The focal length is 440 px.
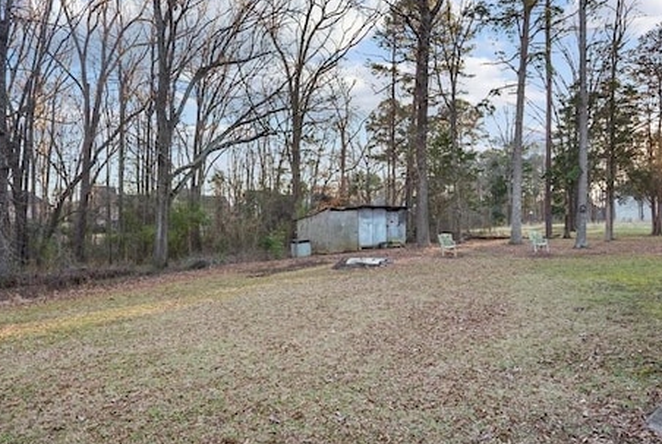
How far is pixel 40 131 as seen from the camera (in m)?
20.0

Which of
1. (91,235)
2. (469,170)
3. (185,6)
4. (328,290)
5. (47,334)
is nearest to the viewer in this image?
(47,334)

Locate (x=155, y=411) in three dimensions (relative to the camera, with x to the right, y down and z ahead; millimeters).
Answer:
(-1326, 1442, 3450)

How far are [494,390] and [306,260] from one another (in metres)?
11.7

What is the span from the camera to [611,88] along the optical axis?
1905 cm

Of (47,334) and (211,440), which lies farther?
(47,334)

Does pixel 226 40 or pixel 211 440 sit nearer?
pixel 211 440

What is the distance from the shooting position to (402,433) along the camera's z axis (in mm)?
2959

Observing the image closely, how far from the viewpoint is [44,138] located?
67.2 feet

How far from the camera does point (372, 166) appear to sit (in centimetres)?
2796

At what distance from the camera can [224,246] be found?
18.3 meters

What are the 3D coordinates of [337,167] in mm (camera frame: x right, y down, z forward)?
(478, -3384, 27629)

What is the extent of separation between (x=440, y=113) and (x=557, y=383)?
864 inches

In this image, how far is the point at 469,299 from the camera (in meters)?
6.82

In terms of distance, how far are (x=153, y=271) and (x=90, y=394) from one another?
9.90m

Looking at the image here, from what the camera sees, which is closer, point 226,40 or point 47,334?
point 47,334

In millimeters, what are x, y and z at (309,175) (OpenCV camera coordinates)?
(-1205, -2807, 26585)

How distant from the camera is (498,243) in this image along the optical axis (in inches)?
690

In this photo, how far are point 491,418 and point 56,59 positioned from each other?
64.9 ft

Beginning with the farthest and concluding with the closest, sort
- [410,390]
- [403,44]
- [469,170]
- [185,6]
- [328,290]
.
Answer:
[469,170] → [403,44] → [185,6] → [328,290] → [410,390]

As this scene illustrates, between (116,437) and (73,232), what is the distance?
53.7ft

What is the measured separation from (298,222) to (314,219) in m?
0.78

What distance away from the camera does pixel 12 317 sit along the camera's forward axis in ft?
23.8
